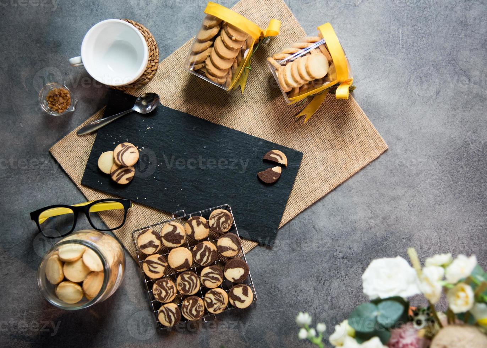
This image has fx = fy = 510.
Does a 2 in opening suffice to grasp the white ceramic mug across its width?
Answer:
No.
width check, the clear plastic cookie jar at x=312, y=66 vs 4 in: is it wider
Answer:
No.
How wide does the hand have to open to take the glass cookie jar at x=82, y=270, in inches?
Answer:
4.6 in.
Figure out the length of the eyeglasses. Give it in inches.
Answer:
5.6 in.
